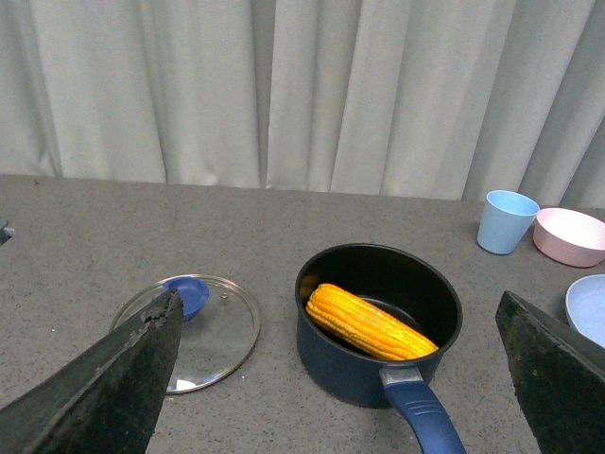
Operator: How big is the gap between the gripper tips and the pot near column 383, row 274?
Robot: Around 37.3 cm
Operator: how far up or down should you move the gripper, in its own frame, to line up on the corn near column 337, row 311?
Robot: 20.0 cm down
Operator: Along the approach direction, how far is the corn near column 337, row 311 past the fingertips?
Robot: Around 22.0 cm
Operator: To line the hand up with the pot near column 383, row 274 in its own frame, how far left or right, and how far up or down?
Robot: 9.0 cm right / 20.8 cm down
